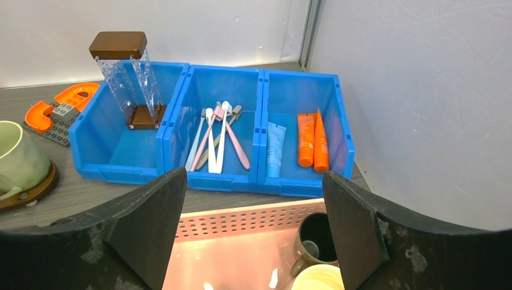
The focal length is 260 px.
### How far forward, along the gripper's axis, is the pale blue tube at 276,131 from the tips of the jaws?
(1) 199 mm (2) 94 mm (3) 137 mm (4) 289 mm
4

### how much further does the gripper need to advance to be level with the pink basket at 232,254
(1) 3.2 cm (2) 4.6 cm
2

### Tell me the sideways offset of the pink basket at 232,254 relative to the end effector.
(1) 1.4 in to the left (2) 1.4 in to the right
1

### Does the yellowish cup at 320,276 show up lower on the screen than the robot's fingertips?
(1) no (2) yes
2

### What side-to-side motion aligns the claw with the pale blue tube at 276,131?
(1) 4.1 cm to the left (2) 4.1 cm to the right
2

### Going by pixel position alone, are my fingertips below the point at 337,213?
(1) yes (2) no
2

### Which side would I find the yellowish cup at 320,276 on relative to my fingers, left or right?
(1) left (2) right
2

